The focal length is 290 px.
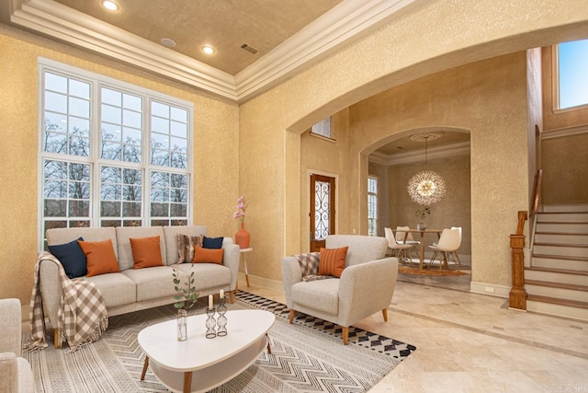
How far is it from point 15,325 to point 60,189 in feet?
8.77

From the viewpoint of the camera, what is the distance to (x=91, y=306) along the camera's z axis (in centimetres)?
272

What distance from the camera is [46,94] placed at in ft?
11.8

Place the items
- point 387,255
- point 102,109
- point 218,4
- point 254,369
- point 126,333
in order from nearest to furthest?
point 254,369
point 126,333
point 218,4
point 102,109
point 387,255

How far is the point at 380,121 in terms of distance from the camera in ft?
20.1

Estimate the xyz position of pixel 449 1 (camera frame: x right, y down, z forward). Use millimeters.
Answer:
(1560, -1951, 2889)

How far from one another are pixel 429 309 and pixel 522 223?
1.77 m

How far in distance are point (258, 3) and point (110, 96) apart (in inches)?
97.4

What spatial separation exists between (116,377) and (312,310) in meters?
1.74

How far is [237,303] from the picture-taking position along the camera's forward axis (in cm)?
396

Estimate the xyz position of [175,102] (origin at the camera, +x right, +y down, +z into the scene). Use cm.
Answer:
(-196, -156, 480)

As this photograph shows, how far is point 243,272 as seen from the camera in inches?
216

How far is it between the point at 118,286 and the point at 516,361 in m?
3.70

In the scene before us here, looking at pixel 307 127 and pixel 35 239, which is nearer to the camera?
pixel 35 239

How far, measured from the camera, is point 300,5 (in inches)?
136

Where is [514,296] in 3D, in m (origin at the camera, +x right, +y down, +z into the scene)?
(2.84, 1.29, 3.73)

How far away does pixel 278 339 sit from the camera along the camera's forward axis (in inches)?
110

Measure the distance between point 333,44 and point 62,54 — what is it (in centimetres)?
349

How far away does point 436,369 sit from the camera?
2.24 metres

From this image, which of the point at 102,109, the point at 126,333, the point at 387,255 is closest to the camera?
the point at 126,333

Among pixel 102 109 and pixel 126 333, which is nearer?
pixel 126 333

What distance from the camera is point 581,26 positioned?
2334mm
